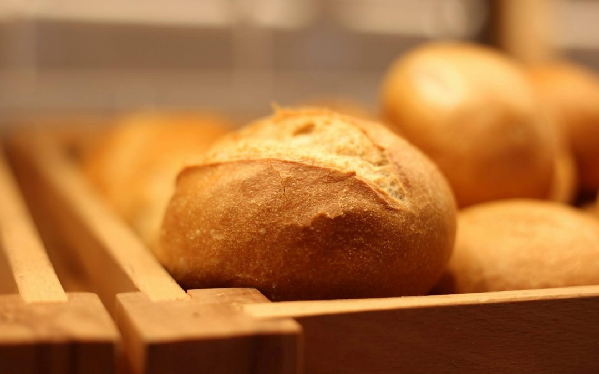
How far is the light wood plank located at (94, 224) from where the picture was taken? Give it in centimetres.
Its depth is about 42.4 centimetres.
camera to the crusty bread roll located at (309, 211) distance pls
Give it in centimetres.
Maybe 33.3 centimetres.
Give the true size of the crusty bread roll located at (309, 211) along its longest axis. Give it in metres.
Roughly 0.095 metres at its longest.
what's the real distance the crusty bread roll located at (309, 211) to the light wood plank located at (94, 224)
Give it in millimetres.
My estimate is 127 millimetres.
